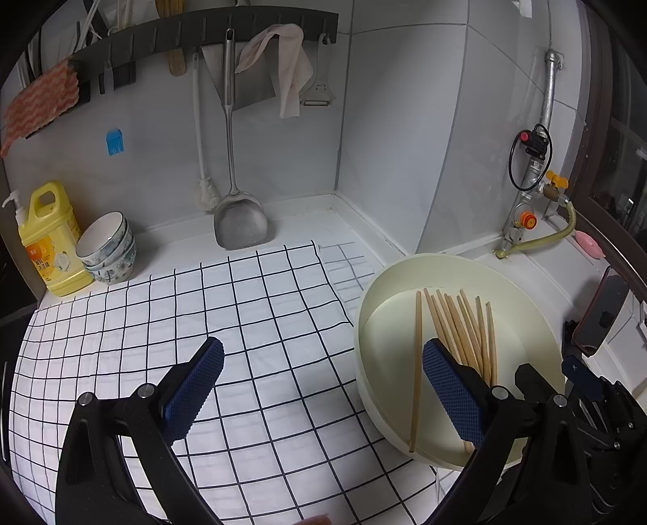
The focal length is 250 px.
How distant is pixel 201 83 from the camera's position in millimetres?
285

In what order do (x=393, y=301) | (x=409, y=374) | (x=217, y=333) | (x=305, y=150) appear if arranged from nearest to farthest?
(x=409, y=374) → (x=217, y=333) → (x=393, y=301) → (x=305, y=150)

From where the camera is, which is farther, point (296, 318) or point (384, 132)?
point (384, 132)

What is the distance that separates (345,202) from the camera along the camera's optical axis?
51.5cm

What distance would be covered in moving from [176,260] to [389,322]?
0.38 m

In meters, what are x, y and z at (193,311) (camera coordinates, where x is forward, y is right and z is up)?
(0.320, -0.187, -0.059)

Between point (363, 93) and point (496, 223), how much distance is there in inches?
15.27

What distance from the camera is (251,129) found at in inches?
15.10

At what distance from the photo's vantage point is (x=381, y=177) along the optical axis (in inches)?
15.58

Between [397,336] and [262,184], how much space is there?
37.7cm

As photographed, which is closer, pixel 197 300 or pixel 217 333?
pixel 217 333

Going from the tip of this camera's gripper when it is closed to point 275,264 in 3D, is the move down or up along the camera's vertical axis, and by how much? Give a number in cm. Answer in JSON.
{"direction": "up", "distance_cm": 4.4}

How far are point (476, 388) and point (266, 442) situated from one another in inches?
8.77

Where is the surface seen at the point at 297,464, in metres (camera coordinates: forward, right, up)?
(0.189, -0.026, -0.194)

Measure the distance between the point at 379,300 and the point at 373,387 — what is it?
0.377 feet

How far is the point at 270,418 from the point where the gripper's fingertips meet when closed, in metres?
0.17

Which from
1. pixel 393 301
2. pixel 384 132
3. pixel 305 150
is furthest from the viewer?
pixel 305 150

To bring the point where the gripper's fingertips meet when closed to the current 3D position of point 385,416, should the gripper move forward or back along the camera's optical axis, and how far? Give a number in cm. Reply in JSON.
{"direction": "forward", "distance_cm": 3.3}

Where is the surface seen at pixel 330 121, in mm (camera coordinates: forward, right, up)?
(437, 15, 301)

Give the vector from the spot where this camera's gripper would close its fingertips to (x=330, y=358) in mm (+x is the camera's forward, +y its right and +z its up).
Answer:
(155, 9, -72)

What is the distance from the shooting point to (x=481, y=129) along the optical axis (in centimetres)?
25.4

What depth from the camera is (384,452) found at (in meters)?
0.20

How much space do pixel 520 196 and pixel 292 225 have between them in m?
0.49

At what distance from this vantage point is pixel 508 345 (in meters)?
0.28

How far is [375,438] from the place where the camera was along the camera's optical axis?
21.3 cm

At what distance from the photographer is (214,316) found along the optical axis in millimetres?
318

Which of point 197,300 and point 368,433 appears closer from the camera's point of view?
point 368,433
